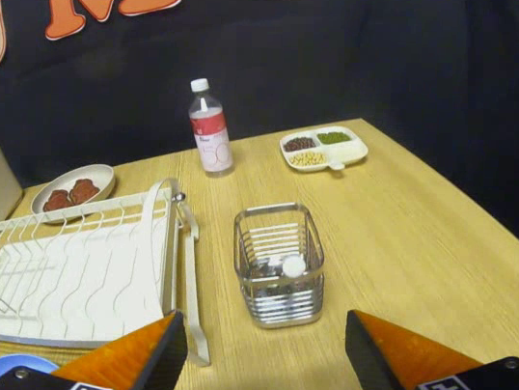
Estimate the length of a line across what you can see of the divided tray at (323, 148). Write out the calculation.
Actual span ≈ 14.8 cm
Edge pixels: (282, 154), (366, 145)
Span in pixels = √((366 - 282)² + (154 - 145)²) = 84 px
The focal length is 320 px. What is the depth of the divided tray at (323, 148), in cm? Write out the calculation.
Depth = focal length × actual span / span in pixels = 320 × 14.8 / 84 = 56.4 cm
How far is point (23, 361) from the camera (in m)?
0.192
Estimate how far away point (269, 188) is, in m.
0.487
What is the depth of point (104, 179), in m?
0.585
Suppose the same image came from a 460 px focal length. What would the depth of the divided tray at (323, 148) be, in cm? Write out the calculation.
Depth = focal length × actual span / span in pixels = 460 × 14.8 / 84 = 81.0 cm
